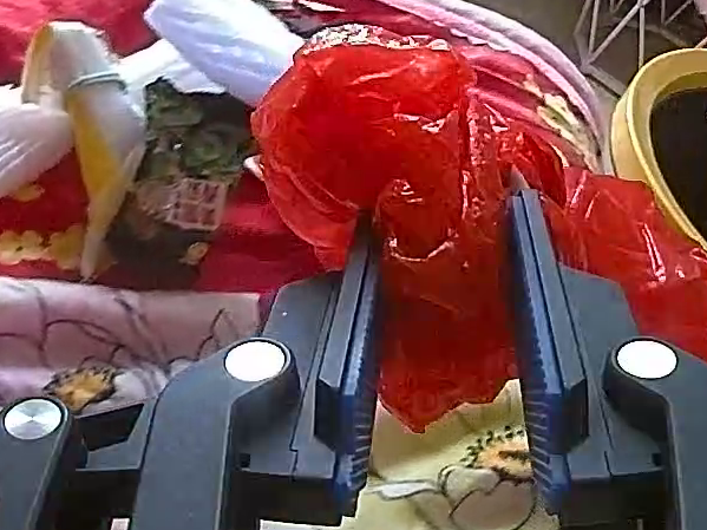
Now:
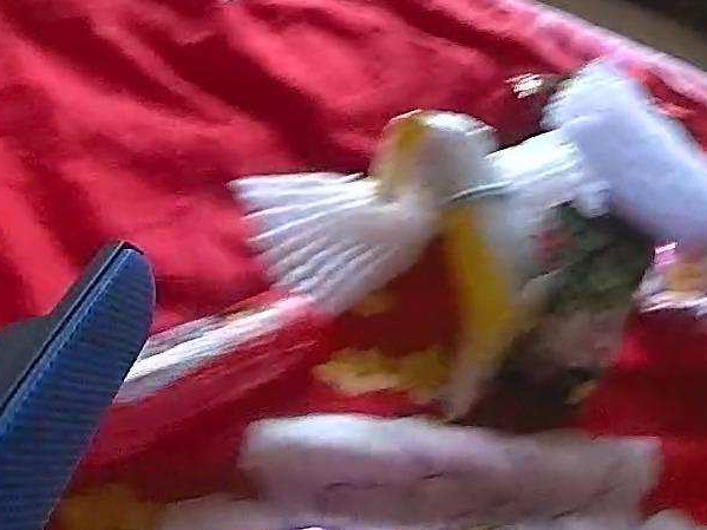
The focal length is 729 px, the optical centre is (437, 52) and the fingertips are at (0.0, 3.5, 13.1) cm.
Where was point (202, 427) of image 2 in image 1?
out of view
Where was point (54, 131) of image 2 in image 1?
out of view
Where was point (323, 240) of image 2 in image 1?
out of view
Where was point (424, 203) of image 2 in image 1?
[57, 101]
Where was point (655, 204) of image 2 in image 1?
[229, 77]
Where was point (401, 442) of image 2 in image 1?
[29, 294]
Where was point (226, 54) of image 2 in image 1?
out of view
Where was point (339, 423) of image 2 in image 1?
out of view
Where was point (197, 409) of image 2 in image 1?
out of view
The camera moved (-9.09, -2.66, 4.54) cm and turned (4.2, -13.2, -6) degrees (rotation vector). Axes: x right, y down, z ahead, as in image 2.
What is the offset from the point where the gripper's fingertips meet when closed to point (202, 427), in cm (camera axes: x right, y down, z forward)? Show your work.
Match in image 1: out of view, so can't triangulate
Depth by eye ≈ 17.8 cm
Right of the camera ≈ -6.6 cm
Down from the camera ≈ 10.6 cm
Offset = (right, down, depth) - fingertips = (-6.6, 10.6, 17.8) - (0.0, 3.5, 13.1) = (-6.6, 7.1, 4.7) cm
Between the fingers? no
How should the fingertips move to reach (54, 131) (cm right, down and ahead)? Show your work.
Match in image 1: out of view, so can't triangulate
Depth by eye ≈ 27.6 cm
Right of the camera ≈ -16.2 cm
Down from the camera ≈ 3.3 cm
Offset = (right, down, depth) - fingertips = (-16.2, 3.3, 27.6) - (0.0, 3.5, 13.1) = (-16.2, -0.2, 14.5) cm
Between the fingers? no
